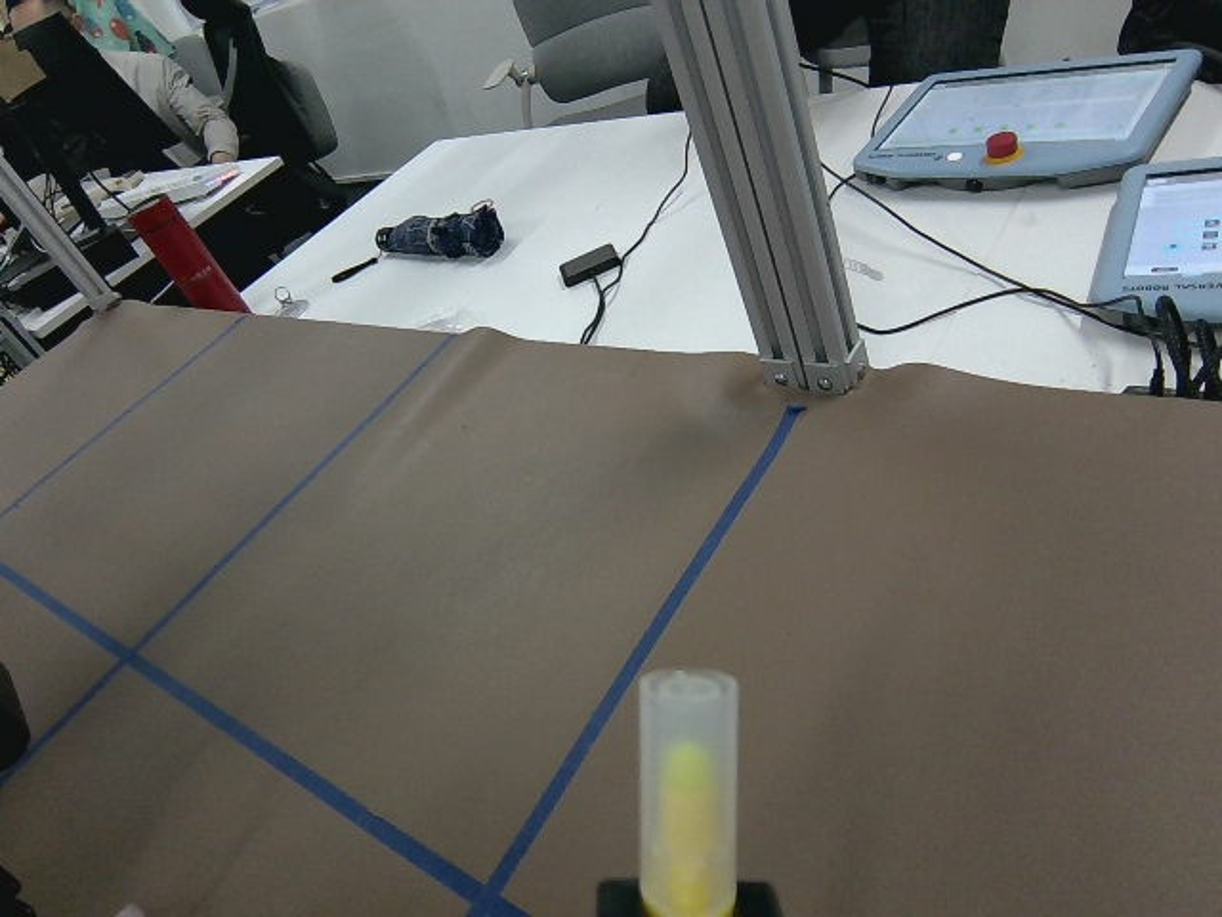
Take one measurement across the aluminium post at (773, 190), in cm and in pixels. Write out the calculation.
Actual size ≈ 6.6 cm
Endpoints: (712, 207), (821, 177)
Size in pixels = √((821 − 712)² + (207 − 177)²) = 113 px
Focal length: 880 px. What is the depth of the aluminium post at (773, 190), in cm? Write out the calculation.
Distance from the camera = focal length × actual size ÷ size in pixels = 880 × 6.6 ÷ 113 = 51.4 cm
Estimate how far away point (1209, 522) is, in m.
0.428
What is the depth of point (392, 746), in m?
0.512
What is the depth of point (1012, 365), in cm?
70.6
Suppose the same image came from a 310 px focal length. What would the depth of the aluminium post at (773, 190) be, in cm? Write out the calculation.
Distance from the camera = focal length × actual size ÷ size in pixels = 310 × 6.6 ÷ 113 = 18.1 cm
